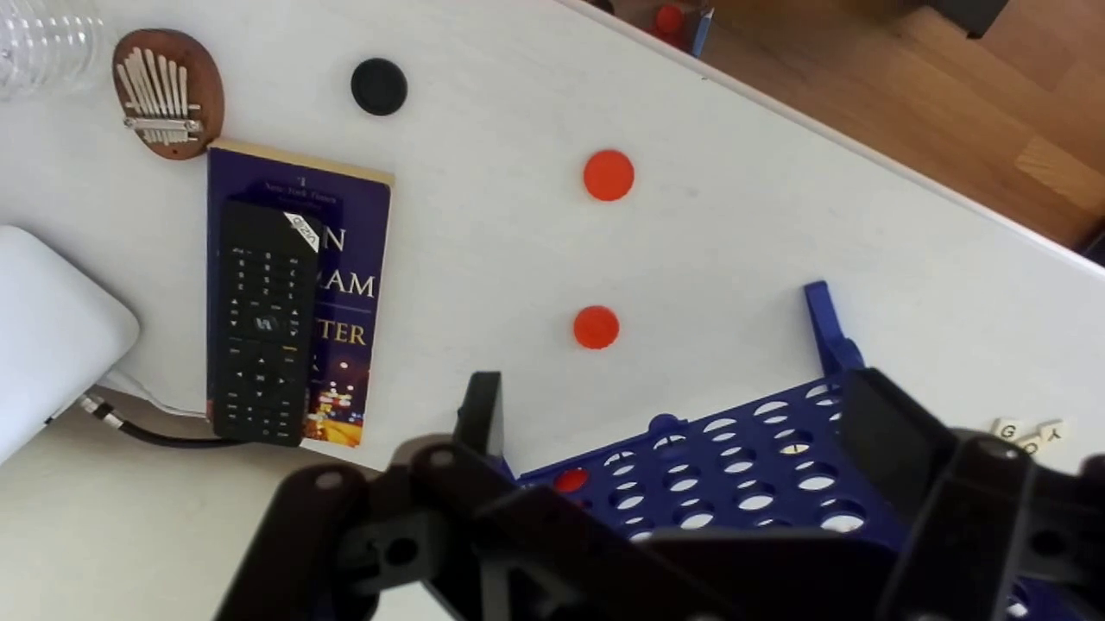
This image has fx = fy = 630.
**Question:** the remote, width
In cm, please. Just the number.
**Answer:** 5.6

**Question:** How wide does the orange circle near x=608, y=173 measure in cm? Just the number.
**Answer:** 3.1

